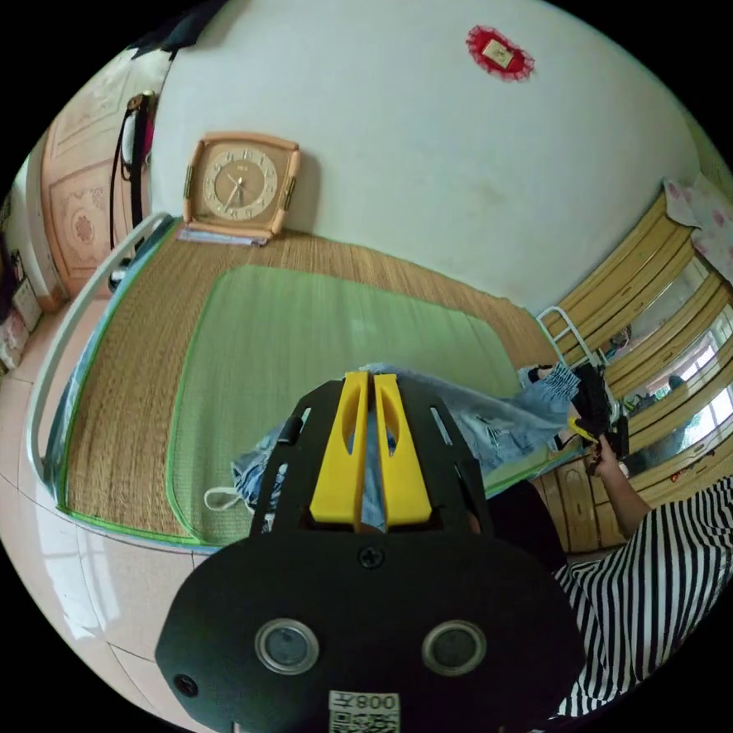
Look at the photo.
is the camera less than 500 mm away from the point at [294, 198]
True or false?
false

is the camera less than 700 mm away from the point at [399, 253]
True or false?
false

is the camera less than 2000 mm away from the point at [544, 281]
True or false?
true

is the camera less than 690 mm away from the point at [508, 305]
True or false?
false

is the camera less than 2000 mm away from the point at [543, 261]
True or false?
true

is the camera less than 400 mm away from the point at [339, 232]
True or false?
false

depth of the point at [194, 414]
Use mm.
about 405 mm

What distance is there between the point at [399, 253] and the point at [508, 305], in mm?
about 883 mm

